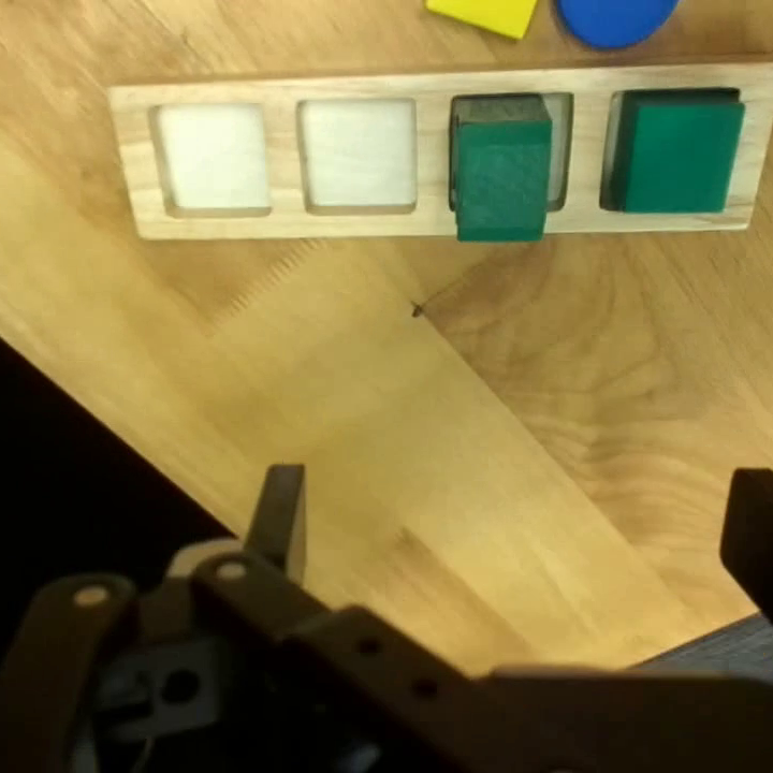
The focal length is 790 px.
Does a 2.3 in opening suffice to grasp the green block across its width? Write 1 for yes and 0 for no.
1
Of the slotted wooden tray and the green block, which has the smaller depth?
green block
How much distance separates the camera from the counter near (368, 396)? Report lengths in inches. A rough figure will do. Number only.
13
